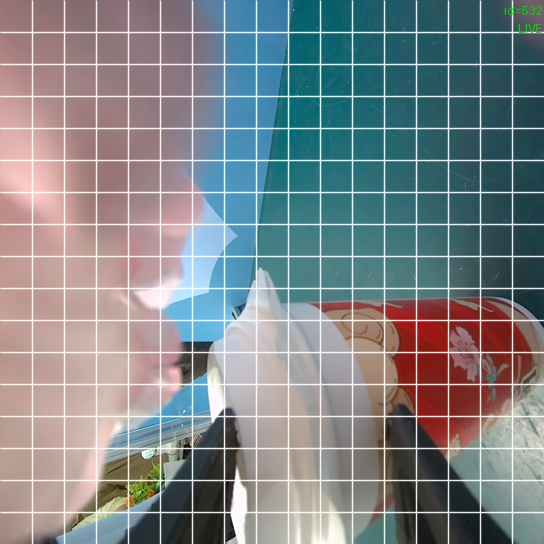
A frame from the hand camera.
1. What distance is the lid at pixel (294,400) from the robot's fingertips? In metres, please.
0.017 m
